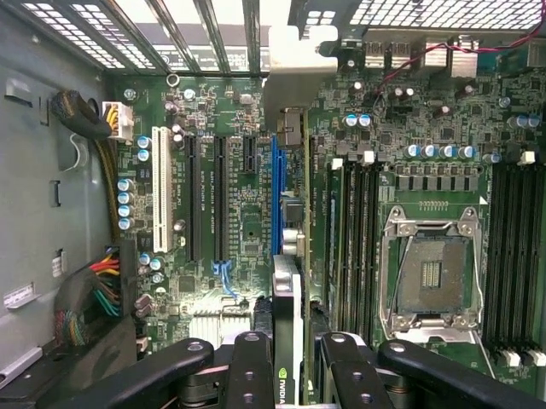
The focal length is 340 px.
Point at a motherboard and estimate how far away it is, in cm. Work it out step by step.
Location: (423, 172)
Edge pixels: (121, 225), (539, 229)
Size in pixels = √((539 − 121)² + (229 − 225)²) = 418 px
Real size ≈ 30.9 cm
Depth = focal length × real size ÷ size in pixels = 340 × 30.9 ÷ 418 = 25.1 cm
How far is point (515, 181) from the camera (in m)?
0.247
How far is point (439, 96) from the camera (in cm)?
24.3
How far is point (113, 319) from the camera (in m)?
0.215
